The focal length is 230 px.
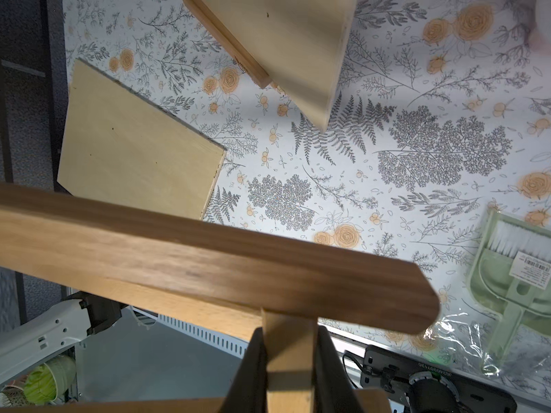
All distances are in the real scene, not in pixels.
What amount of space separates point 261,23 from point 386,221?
29.1 centimetres

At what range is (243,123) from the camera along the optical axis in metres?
0.419

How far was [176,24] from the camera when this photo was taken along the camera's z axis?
454mm

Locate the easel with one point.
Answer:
(206, 261)

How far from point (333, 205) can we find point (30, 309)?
0.821 metres

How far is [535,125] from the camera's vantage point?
10.24 inches

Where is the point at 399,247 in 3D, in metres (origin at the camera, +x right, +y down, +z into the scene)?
(0.186, 0.058, 0.334)

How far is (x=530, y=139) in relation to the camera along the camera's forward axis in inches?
10.35

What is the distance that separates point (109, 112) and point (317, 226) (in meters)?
0.522

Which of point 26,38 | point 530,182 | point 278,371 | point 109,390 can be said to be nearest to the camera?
point 278,371

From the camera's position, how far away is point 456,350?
317mm

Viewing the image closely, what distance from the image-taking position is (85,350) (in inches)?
27.74

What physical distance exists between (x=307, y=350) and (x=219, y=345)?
507mm

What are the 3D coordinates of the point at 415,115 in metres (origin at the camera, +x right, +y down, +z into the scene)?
(0.194, -0.118, 0.309)

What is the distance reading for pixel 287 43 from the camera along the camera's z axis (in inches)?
9.87

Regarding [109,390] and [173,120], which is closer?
[173,120]

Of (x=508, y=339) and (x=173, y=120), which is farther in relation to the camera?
(x=173, y=120)

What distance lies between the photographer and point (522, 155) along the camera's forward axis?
0.267 meters
